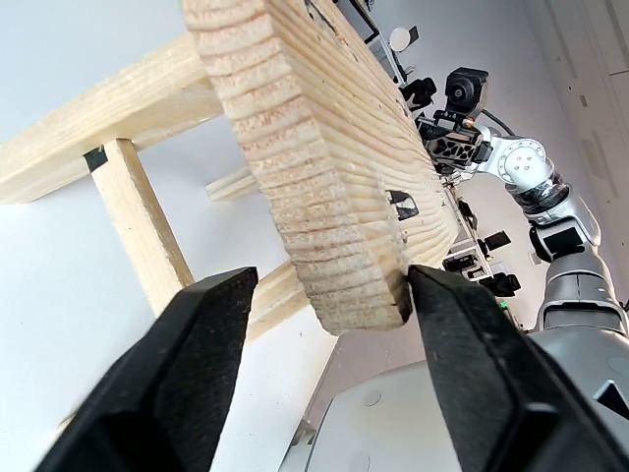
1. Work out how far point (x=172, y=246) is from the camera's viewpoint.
Roughly 14.7 cm from the viewpoint.
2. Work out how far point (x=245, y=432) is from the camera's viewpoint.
Roughly 29.1 cm from the viewpoint.
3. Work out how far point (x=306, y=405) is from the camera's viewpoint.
Roughly 37.2 cm from the viewpoint.
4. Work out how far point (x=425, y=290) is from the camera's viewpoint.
Roughly 8.5 cm from the viewpoint.
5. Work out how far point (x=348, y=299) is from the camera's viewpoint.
Roughly 9.1 cm from the viewpoint.
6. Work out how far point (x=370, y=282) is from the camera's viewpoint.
Roughly 8.8 cm from the viewpoint.
